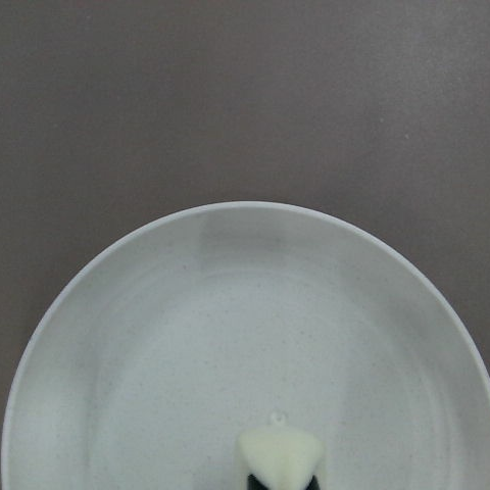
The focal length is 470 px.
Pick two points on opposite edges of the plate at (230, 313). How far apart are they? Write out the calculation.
Actual size ≈ 17.8 cm
Edges: (28, 346), (474, 346)
Size in the image = 474 − 28 = 446 px
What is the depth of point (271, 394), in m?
0.208
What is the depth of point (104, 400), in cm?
21.0
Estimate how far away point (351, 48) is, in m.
0.239
